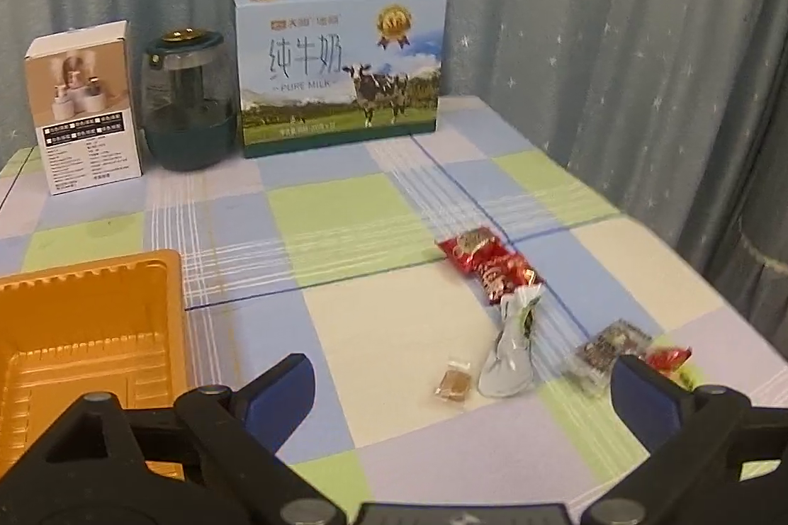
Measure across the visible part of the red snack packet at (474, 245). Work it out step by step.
True size ≈ 5.0 cm
Edges: (450, 260), (495, 234)
Size in pixels = √((495 − 450)² + (260 − 234)²) = 52 px
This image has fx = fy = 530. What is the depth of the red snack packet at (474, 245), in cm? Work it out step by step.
Distance from the camera = focal length × true size ÷ size in pixels = 530 × 5.0 ÷ 52 = 51.0 cm
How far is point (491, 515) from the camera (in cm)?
6.0
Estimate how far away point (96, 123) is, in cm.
51.4
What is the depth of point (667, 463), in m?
0.070
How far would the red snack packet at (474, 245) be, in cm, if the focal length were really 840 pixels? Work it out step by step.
Distance from the camera = focal length × true size ÷ size in pixels = 840 × 5.0 ÷ 52 = 80.8 cm
